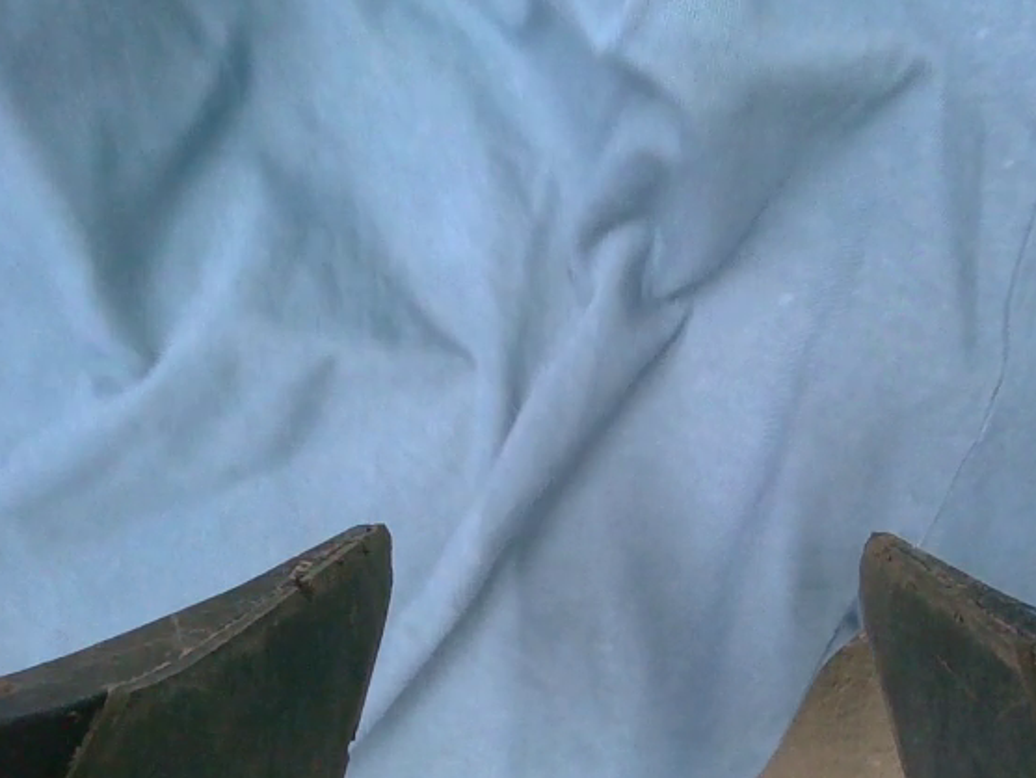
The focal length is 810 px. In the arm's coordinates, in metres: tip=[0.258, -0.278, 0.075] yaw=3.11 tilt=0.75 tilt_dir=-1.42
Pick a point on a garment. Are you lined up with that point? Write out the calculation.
Garment: at (646, 293)
Where the gripper would land, going straight down: (659, 496)
Gap right in the picture ≈ -0.004 m
Gap up in the picture ≈ 0.049 m
Picture right, in the arm's axes = (cos(yaw), sin(yaw)) = (cos(3.11), sin(3.11)) = (-1.000, 0.032)
Picture up, in the arm's axes = (-sin(yaw), cos(yaw)) = (-0.032, -1.000)
Move = gap right × picture right + gap up × picture up = -0.004 × (-1.000, 0.032) + 0.049 × (-0.032, -1.000) = (0.002, -0.049) m
New position = tip + move = (0.258, -0.278) + (0.002, -0.049) = (0.260, -0.327) m
Distance to move = √(0.002² + (-0.049)²) = 0.049 m
Lined up (within 0.02 m)? 0.049 ≥ 0.02, so no
